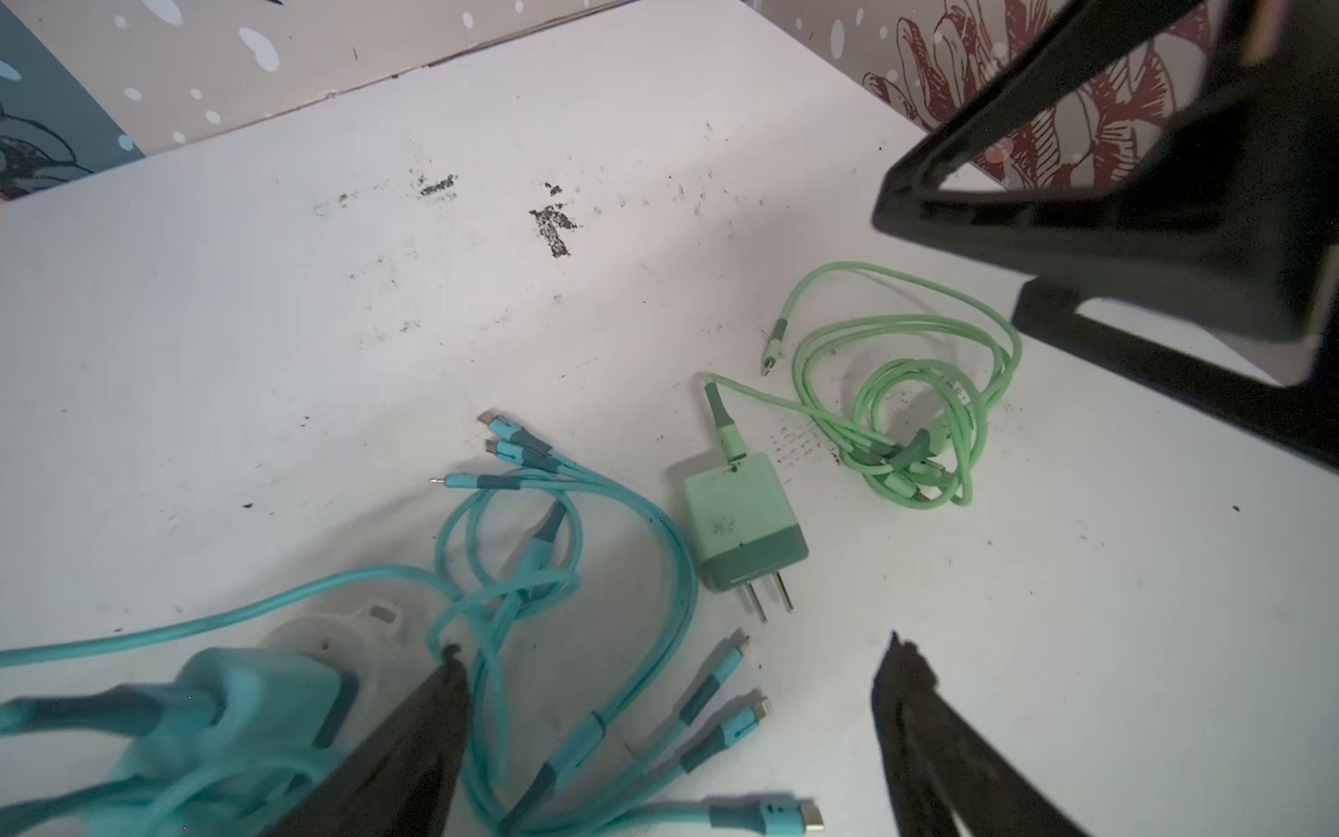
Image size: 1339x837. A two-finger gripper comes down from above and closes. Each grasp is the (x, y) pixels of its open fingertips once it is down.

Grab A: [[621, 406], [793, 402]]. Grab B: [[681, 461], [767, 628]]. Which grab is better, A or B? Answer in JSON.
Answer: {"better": "B", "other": "off_balance"}

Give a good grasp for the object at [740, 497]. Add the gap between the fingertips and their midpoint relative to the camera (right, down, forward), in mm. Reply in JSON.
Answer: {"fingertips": [[652, 502], [776, 458]], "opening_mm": 63, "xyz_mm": [23, 31, 222]}

